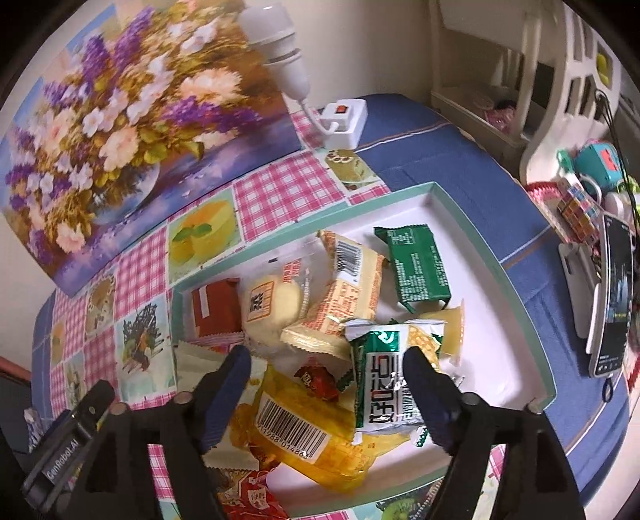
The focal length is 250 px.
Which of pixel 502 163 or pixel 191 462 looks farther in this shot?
pixel 502 163

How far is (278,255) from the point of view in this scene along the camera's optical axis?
0.239m

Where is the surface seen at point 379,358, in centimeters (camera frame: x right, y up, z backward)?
(3.1, -4.3, -13.0)

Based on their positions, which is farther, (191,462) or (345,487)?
(345,487)

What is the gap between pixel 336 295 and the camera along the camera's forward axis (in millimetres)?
156

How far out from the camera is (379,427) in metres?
0.121

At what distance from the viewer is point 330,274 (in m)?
0.171

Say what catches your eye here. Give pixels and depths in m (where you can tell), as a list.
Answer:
- small red candy (316, 378): 0.171 m
- green-and-white packet (383, 380): 0.127 m
- yellow barcode packet (308, 436): 0.124 m
- teal-rimmed tray (400, 196): 0.222 m
- red wrapper (251, 496)
- dark green packet (418, 263): 0.186 m

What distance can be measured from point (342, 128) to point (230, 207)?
0.183 m

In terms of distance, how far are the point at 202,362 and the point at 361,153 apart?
0.302m

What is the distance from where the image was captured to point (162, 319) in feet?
0.814

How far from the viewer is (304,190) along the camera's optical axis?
285 mm

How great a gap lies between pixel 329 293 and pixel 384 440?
102 mm

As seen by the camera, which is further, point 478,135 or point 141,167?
point 478,135

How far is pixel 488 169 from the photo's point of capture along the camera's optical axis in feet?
0.820

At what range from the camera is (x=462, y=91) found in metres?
0.353

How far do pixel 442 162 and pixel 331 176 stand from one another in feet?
0.485

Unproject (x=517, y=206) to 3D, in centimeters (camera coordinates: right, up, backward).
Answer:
(23.4, 9.0, -21.9)
